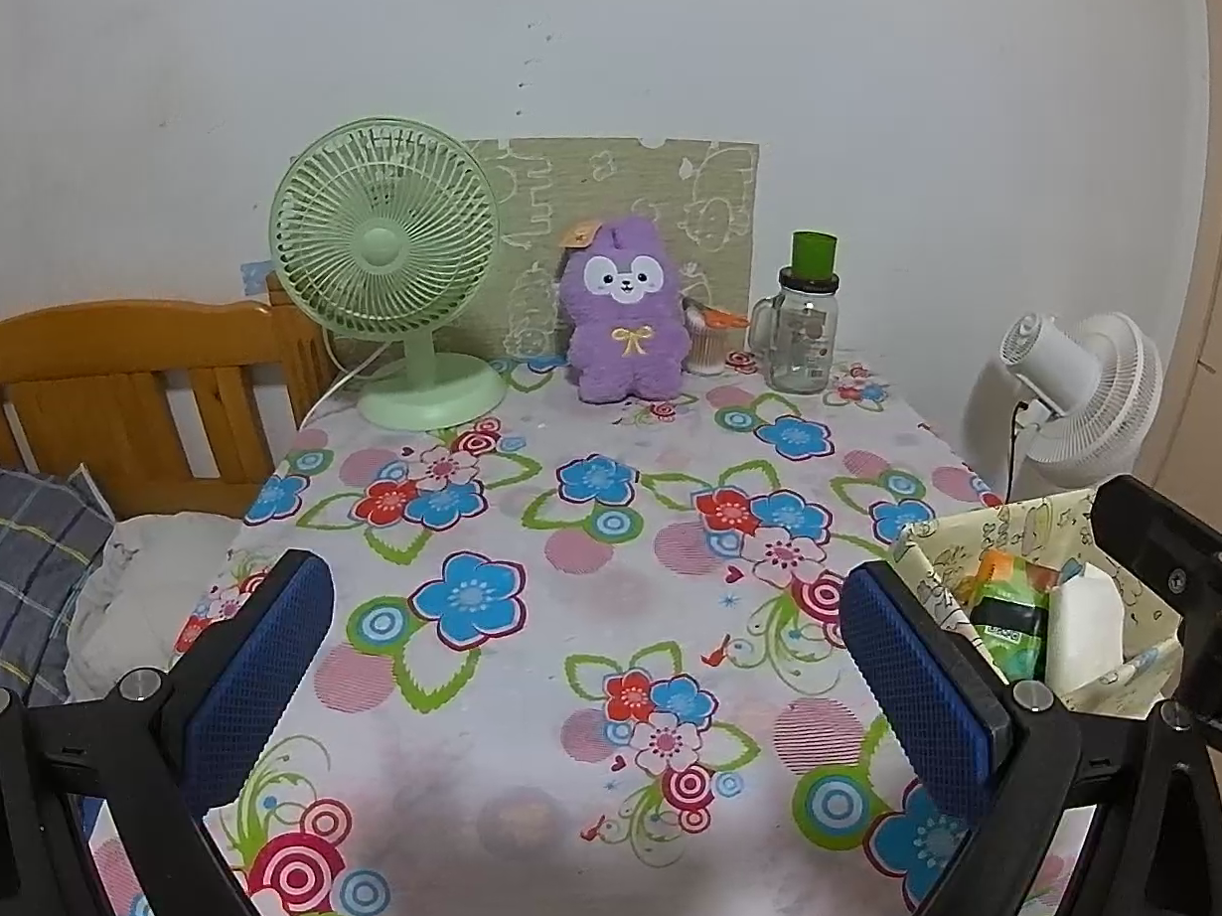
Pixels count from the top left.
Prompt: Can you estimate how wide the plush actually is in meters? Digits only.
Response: 0.130

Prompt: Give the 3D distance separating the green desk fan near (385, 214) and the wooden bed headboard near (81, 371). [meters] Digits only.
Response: 0.663

